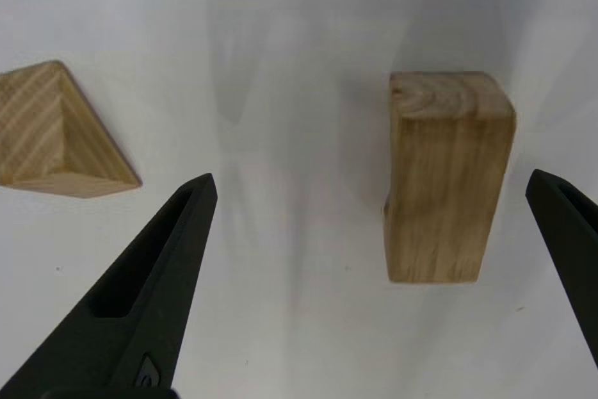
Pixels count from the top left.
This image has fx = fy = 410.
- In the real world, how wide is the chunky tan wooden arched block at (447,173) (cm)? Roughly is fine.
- I'd put it at 3 cm.
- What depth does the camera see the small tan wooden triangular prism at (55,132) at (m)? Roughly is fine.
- Maybe 0.12 m.
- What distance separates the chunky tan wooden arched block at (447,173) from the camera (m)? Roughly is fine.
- The chunky tan wooden arched block at (447,173) sits about 0.11 m away.
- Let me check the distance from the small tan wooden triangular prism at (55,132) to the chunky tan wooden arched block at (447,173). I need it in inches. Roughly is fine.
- Just about 4 in.
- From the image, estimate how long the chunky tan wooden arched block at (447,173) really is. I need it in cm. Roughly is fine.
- Around 7 cm, longest side.
